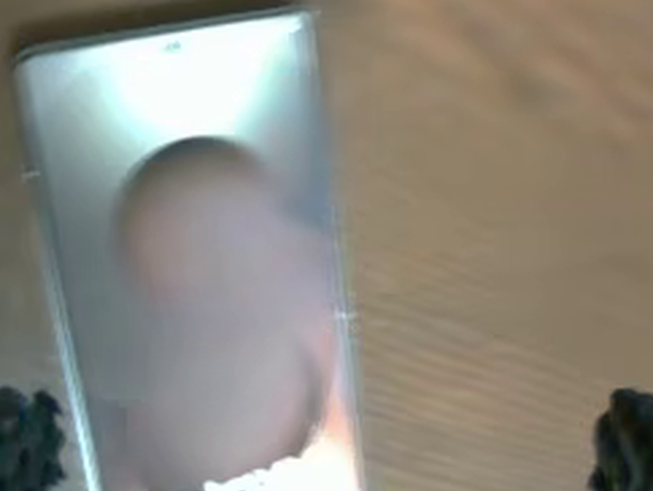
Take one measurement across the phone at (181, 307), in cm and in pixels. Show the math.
True size ≈ 7.8 cm
Edge pixels: (55, 326), (340, 285)
Apparent size = √((340 - 55)² + (326 - 285)²) = 288 px
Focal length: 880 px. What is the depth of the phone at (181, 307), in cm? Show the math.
Distance from the camera = focal length · true size / apparent size = 880 · 7.8 / 288 = 23.8 cm
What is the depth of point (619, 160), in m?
0.317
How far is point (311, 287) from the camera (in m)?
0.244
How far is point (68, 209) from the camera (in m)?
0.210
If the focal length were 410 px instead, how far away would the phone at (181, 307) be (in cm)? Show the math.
Distance from the camera = focal length · true size / apparent size = 410 · 7.8 / 288 = 11.1 cm
